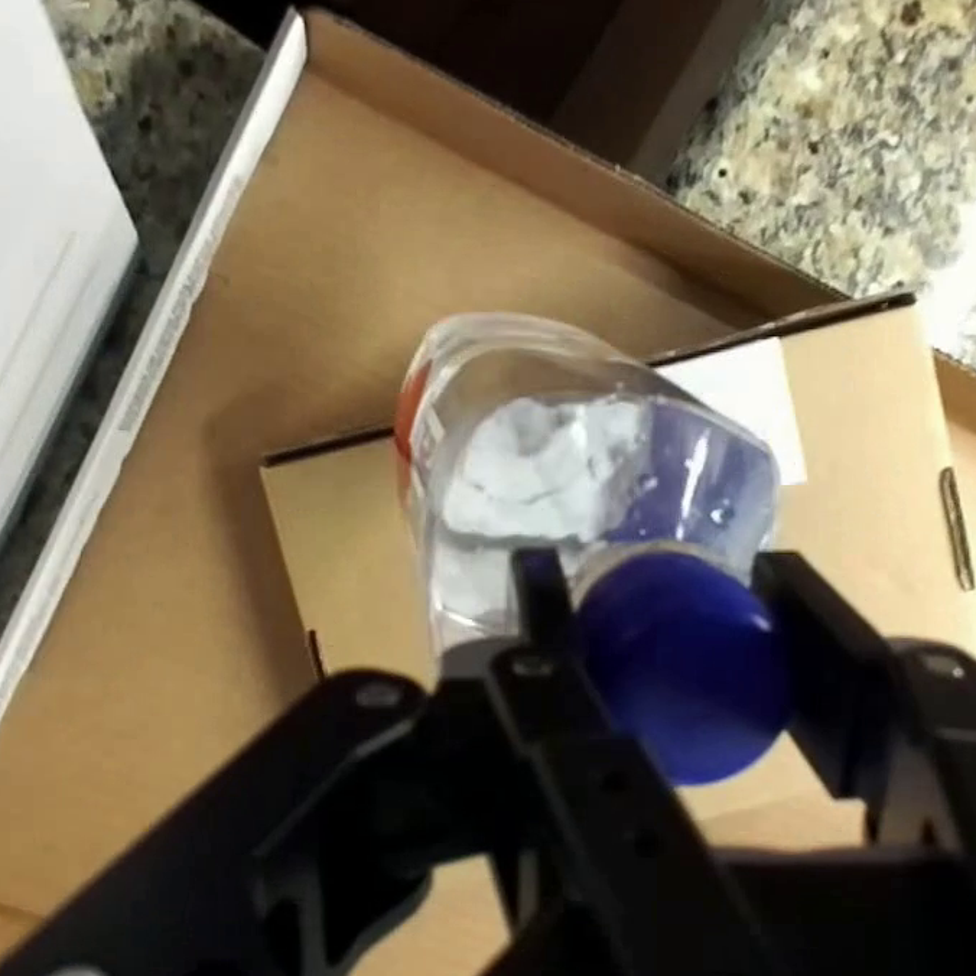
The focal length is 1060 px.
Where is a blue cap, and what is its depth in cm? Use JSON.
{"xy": [686, 664], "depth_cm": 15.0}
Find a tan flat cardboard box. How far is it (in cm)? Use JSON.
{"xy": [891, 475], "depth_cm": 36.5}
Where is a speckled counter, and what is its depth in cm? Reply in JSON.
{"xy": [832, 114], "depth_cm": 41.7}
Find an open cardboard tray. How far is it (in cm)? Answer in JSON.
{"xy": [182, 579], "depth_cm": 37.2}
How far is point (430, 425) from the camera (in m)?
0.228
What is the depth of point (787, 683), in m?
0.151
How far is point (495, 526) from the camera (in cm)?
19.6
